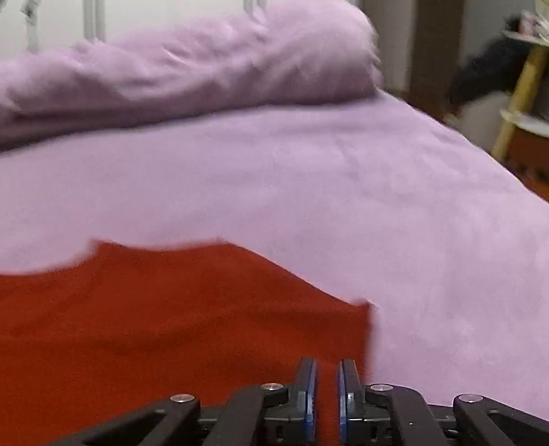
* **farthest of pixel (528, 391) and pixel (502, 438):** pixel (528, 391)
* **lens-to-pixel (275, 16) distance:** 74.8 centimeters
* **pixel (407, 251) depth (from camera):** 28.8 centimeters
